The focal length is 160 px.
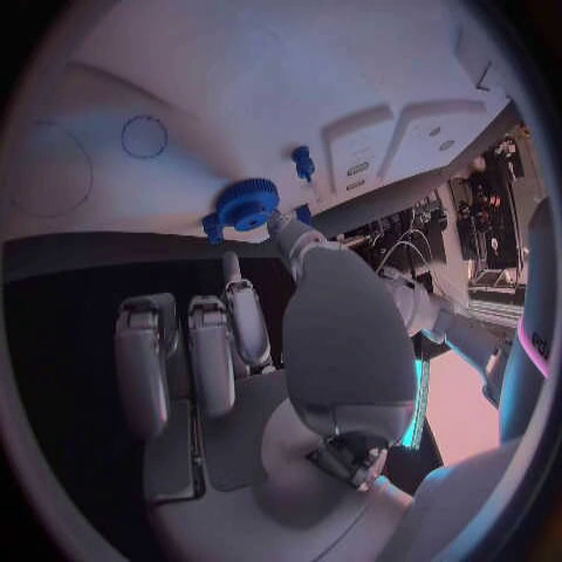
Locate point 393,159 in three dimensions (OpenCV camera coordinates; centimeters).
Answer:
(12.9, -10.7, 12.6)

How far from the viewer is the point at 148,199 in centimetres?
8.8

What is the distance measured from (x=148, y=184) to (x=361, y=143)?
0.16 meters

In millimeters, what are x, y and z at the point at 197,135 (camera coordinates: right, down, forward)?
(-42, -62, 64)

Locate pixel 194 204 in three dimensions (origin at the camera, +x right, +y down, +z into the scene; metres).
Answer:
(-0.072, -0.055, 0.123)

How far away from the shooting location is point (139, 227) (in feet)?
0.36

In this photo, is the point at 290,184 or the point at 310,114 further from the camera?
the point at 290,184

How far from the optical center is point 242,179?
0.392 ft

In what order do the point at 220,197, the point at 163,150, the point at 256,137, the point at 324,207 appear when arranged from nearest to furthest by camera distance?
the point at 163,150 < the point at 256,137 < the point at 220,197 < the point at 324,207

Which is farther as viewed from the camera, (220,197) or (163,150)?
(220,197)

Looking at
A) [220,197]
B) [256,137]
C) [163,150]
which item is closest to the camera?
[163,150]

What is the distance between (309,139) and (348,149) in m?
0.04

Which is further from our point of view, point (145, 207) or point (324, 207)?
point (324, 207)

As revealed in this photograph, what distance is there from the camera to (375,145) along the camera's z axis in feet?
0.34

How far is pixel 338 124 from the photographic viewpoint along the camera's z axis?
8.4 cm

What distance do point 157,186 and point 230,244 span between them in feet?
0.67

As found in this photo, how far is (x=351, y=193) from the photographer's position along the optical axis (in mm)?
208

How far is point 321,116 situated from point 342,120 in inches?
0.71

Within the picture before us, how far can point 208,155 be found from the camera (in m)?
0.08

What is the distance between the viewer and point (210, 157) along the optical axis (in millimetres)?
83

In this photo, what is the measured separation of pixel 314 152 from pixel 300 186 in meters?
0.05

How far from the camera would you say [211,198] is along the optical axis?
12.6 cm

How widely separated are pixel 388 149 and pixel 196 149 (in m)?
0.17
